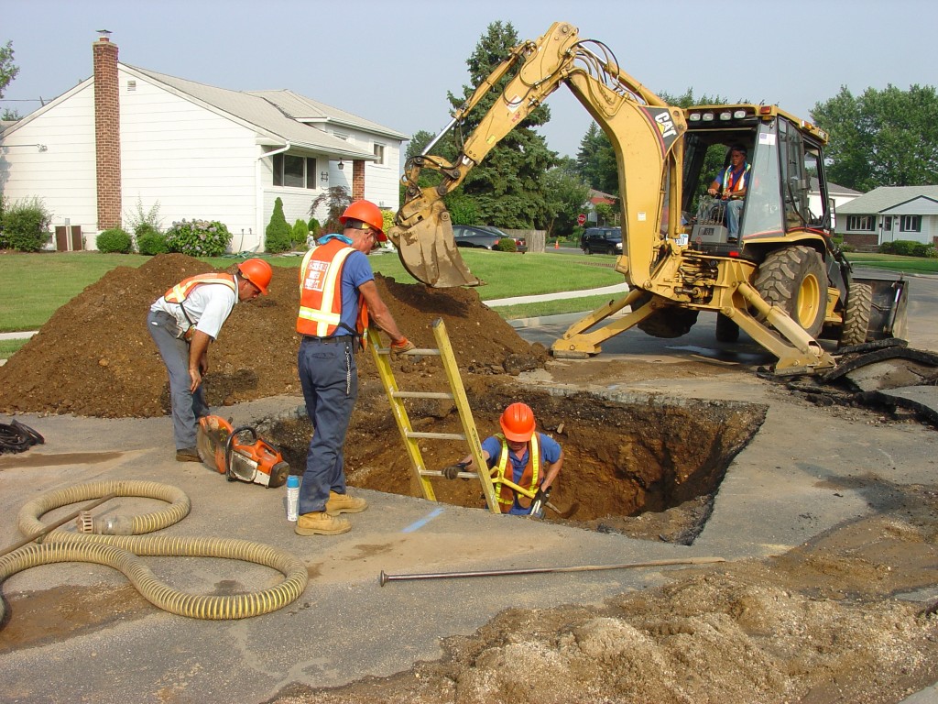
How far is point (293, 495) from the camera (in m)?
5.602
